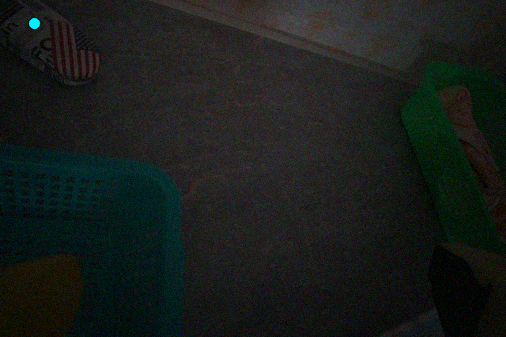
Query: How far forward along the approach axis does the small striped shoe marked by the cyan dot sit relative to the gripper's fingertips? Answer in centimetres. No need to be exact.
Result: About 32cm.
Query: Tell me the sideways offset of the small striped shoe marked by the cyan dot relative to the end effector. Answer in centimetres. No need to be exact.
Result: About 24cm to the left.
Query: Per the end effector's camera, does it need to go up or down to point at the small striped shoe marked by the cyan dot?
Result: In the picture, up.
